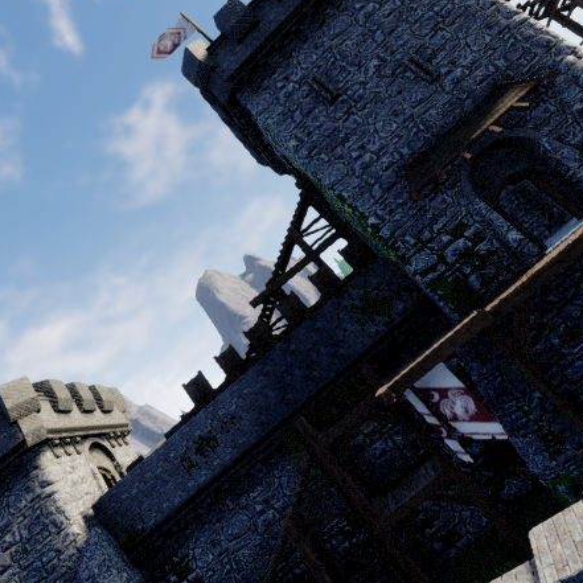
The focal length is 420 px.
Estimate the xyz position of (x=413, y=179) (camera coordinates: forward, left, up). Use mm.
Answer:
(16450, -4577, 4350)

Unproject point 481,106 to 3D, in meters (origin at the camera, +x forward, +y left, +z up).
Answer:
(16.38, -7.14, 7.07)

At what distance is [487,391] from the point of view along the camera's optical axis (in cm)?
1509

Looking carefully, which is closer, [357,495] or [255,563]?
[357,495]

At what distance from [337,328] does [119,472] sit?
15975mm

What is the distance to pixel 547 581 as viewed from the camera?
434 cm

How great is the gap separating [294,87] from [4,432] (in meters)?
20.4

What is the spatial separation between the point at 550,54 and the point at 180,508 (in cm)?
2348

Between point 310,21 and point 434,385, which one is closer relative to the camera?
point 434,385

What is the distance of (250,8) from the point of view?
61.5 feet

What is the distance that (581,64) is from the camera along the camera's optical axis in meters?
15.7

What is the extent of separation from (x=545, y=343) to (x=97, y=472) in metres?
20.9

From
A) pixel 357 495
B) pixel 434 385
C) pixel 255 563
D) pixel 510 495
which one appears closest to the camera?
pixel 434 385

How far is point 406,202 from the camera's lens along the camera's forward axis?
55.3 ft

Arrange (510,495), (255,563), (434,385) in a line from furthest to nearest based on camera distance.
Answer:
1. (255,563)
2. (510,495)
3. (434,385)

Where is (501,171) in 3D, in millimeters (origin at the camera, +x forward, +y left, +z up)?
(16942, -8032, 4713)

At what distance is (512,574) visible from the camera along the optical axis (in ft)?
16.3

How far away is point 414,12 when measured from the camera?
17.5 metres

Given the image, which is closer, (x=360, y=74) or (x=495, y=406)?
(x=495, y=406)

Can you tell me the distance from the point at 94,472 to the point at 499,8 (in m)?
27.7

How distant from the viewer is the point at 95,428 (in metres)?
24.0

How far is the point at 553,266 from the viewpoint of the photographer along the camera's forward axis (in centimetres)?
1289

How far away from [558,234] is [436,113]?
738 centimetres
